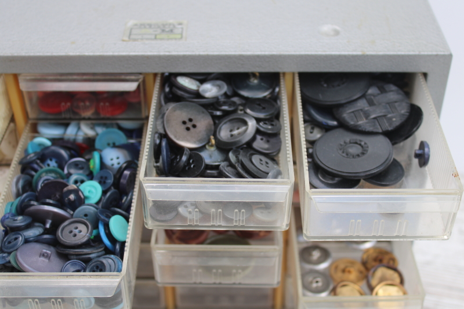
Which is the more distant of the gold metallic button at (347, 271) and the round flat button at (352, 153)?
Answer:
the gold metallic button
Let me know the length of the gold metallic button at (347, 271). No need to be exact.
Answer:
approximately 2 centimetres
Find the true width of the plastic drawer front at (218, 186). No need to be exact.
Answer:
approximately 5 centimetres
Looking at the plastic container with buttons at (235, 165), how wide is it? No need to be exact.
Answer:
approximately 6 centimetres
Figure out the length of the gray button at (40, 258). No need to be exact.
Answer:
approximately 2 centimetres
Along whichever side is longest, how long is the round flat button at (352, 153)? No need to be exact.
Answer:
approximately 3 centimetres
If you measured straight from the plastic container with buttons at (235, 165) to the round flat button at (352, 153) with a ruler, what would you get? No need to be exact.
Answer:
approximately 5 centimetres
